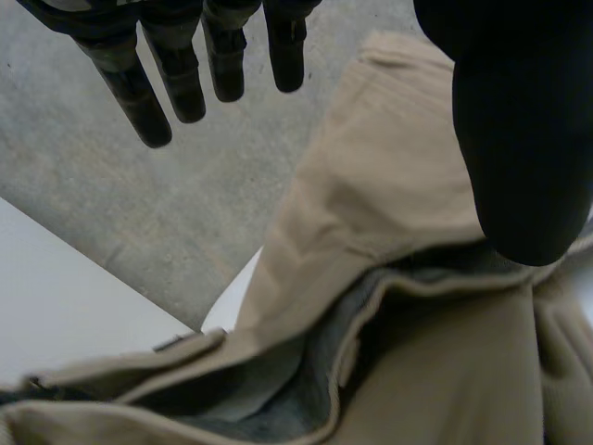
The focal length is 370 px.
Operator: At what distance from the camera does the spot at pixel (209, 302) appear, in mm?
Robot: 486 mm from the camera.
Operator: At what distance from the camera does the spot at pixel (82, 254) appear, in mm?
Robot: 416 mm from the camera.
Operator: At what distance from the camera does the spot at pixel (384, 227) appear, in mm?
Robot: 186 mm from the camera.
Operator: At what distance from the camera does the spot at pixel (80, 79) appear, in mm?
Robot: 408 mm from the camera.
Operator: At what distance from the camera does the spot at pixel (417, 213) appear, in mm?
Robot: 176 mm from the camera.
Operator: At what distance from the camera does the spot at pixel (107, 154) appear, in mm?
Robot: 426 mm from the camera.
